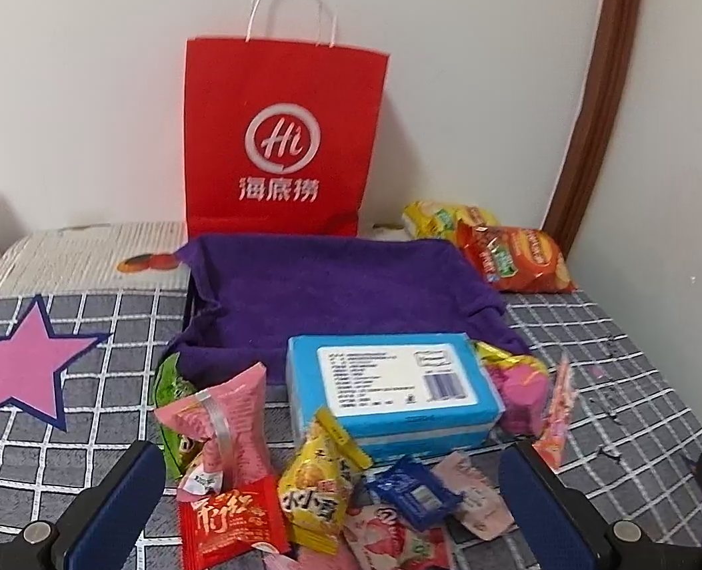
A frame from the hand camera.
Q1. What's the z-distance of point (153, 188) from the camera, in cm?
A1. 54.3 cm, roughly.

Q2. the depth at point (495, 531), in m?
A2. It's 0.245 m away.

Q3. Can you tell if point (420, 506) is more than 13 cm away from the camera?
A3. yes

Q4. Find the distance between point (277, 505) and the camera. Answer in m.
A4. Its depth is about 0.224 m.

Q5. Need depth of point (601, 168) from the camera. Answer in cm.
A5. I'd say 68.9 cm.

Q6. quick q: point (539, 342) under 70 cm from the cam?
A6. yes

